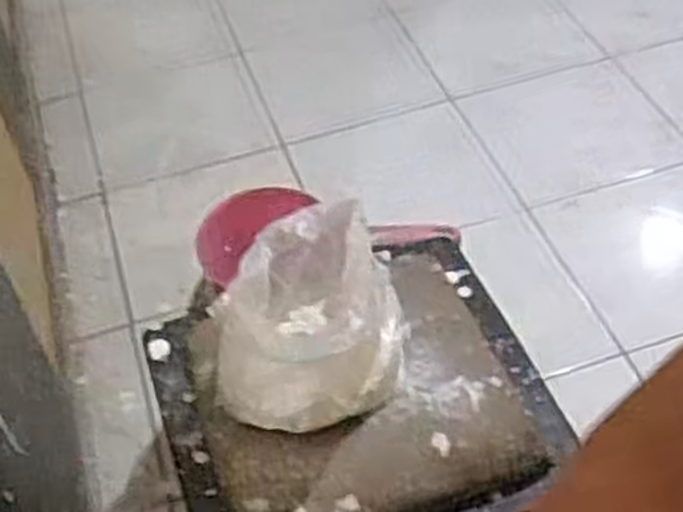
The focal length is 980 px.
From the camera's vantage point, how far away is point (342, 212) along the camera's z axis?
0.769 meters

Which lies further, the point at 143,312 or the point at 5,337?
the point at 143,312

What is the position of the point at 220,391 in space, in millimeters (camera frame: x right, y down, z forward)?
(-91, 103, 741)

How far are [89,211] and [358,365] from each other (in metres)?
0.847

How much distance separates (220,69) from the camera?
1.775m

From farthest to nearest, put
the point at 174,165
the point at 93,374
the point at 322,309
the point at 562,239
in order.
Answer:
the point at 174,165, the point at 562,239, the point at 93,374, the point at 322,309

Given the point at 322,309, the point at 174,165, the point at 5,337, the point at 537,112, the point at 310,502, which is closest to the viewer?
the point at 310,502

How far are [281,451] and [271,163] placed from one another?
873 mm

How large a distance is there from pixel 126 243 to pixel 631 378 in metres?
0.711

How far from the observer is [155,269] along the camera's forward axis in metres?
1.382

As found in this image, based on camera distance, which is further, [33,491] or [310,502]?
[33,491]

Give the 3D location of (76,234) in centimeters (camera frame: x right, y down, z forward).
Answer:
(-38.1, -3.1, 141.1)

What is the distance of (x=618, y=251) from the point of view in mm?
1414

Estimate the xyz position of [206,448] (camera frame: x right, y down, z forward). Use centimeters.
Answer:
(-10.5, 15.0, 75.5)

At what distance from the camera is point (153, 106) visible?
5.776 feet

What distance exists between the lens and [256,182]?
1.529 m

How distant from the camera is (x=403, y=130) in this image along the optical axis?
1.609 m

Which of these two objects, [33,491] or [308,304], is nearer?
[308,304]

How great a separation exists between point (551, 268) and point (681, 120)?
33.9cm

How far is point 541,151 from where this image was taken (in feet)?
5.123

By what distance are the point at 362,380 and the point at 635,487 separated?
1.179 ft

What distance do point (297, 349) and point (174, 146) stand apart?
1.235m

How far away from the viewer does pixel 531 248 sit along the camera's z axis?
4.576 ft
